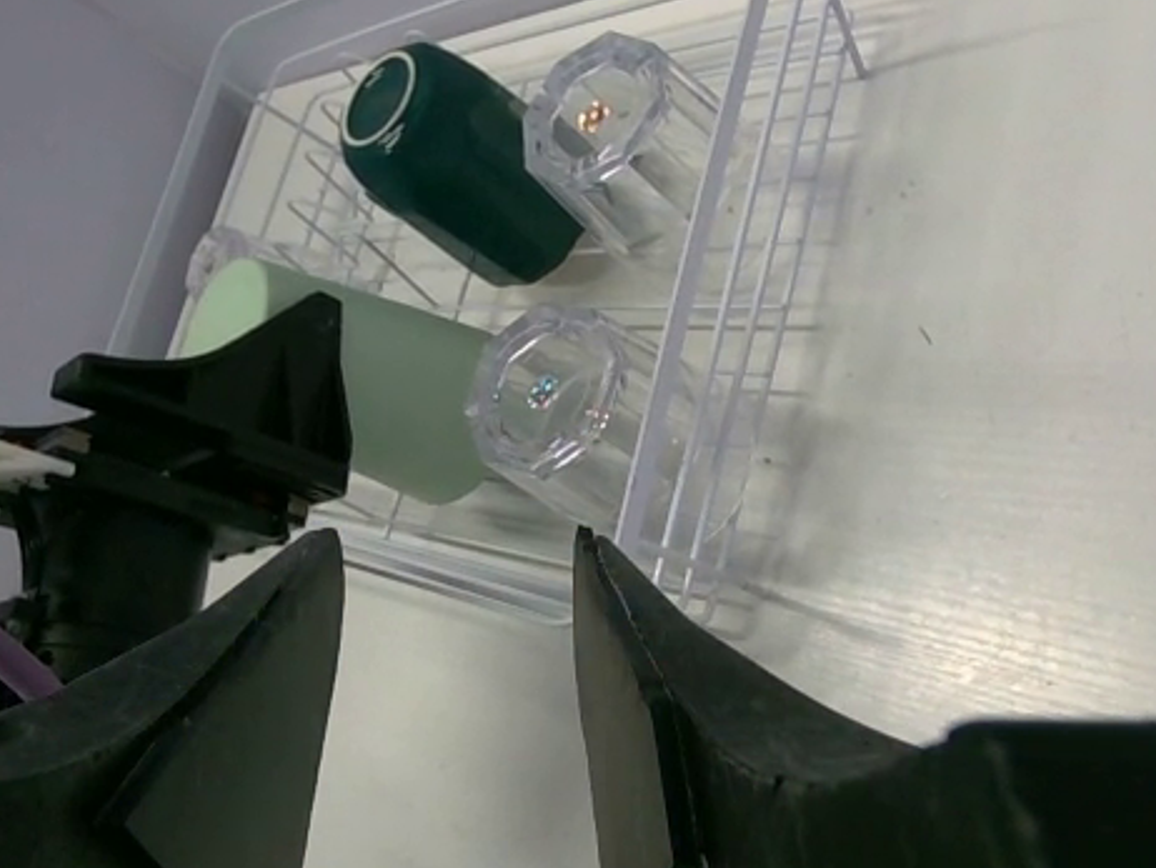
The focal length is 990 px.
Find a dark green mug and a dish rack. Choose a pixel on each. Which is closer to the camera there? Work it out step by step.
Dark green mug: pixel (431, 128), depth ≈ 42.1 cm
Dish rack: pixel (754, 21), depth ≈ 34.0 cm
Comparison: 34.0 < 42.1
Closer: dish rack
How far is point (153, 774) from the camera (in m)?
0.071
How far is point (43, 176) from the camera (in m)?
0.751
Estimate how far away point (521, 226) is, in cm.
46.1
